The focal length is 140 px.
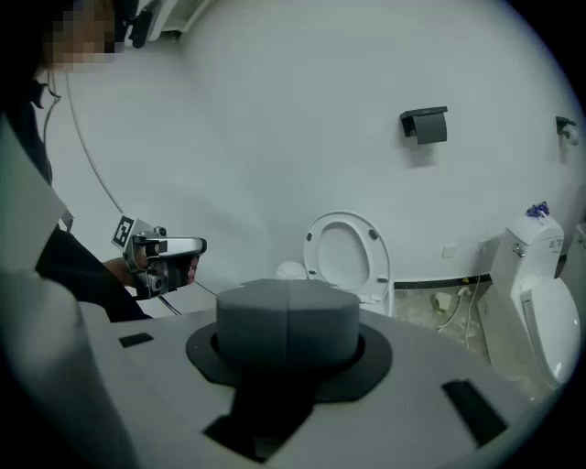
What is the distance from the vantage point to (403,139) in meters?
0.45

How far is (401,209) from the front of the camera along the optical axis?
24.09 inches

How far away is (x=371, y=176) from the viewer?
609 millimetres

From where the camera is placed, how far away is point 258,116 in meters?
0.68

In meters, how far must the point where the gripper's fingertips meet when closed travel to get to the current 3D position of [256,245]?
1.00

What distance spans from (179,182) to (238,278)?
0.72 m

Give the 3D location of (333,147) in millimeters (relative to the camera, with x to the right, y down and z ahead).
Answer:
(208, -426, 620)

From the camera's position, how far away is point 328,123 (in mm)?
563

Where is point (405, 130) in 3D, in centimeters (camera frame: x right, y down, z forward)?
(48.4, -43.7, 41.4)

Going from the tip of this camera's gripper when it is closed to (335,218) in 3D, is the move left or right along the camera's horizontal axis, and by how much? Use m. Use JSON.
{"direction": "right", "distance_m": 0.173}

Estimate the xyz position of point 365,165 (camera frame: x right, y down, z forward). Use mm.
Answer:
(359, -328, 594)

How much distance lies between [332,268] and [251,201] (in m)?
0.80

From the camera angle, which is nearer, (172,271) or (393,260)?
(172,271)

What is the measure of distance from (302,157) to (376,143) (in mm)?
390

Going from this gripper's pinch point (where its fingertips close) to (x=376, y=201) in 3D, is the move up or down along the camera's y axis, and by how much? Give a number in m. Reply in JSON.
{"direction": "up", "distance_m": 0.214}

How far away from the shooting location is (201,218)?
75.8 centimetres

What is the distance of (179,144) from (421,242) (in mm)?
1588

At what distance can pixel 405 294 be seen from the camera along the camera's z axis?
0.81 m

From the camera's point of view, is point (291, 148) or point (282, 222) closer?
point (291, 148)

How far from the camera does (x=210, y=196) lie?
810mm

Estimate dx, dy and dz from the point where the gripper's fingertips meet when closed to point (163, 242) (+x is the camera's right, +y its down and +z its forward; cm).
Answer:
(-20.0, -3.7, 6.8)

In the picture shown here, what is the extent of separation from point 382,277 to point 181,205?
3.439 ft

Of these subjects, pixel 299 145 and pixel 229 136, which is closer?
pixel 299 145

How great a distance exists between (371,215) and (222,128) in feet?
3.90

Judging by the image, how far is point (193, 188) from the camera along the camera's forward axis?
2.378 feet

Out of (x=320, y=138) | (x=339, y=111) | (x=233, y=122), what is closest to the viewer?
(x=339, y=111)

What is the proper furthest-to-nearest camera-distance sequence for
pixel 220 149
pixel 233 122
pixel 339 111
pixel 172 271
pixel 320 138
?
1. pixel 220 149
2. pixel 233 122
3. pixel 320 138
4. pixel 339 111
5. pixel 172 271
